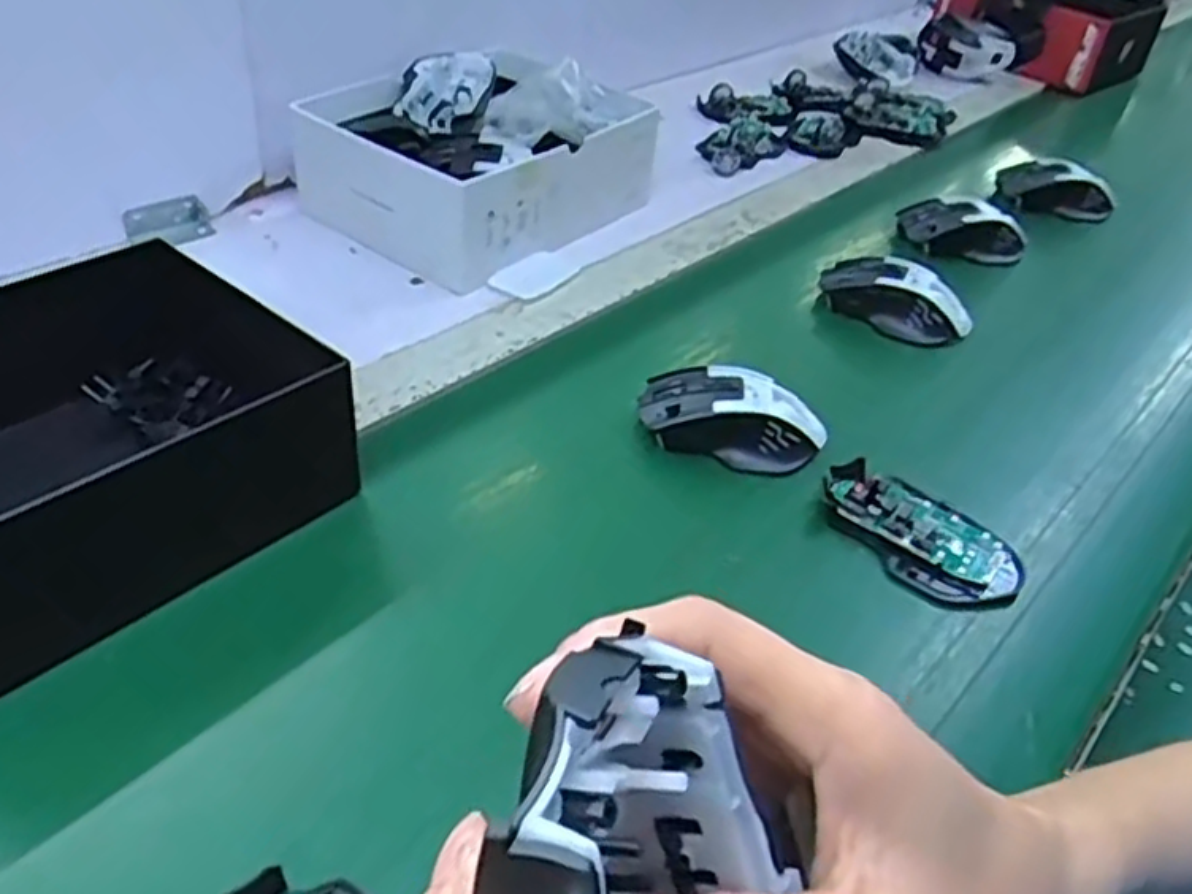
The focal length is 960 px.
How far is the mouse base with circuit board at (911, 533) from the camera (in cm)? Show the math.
Edge pixels: (822, 481), (1018, 596)
Actual size ~ 12.5 cm
Size in the image = sqrt((1018 - 822)**2 + (596 - 481)**2) = 227 px
Distance = focal length * actual size / size in the image = 960 * 12.5 / 227 = 52.9 cm
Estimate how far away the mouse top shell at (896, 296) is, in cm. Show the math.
Edge pixels: (821, 271), (973, 327)
Actual size ~ 11.9 cm
Size in the image = sqrt((973 - 821)**2 + (327 - 271)**2) = 162 px
Distance = focal length * actual size / size in the image = 960 * 11.9 / 162 = 70.5 cm
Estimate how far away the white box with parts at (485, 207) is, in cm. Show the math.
Edge pixels: (293, 168), (650, 194)
Actual size ~ 29.1 cm
Size in the image = sqrt((650 - 293)**2 + (194 - 168)**2) = 358 px
Distance = focal length * actual size / size in the image = 960 * 29.1 / 358 = 78.0 cm
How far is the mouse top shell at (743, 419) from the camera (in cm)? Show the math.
Edge pixels: (642, 392), (824, 447)
Actual size ~ 11.5 cm
Size in the image = sqrt((824 - 642)**2 + (447 - 392)**2) = 190 px
Distance = focal length * actual size / size in the image = 960 * 11.5 / 190 = 58.1 cm
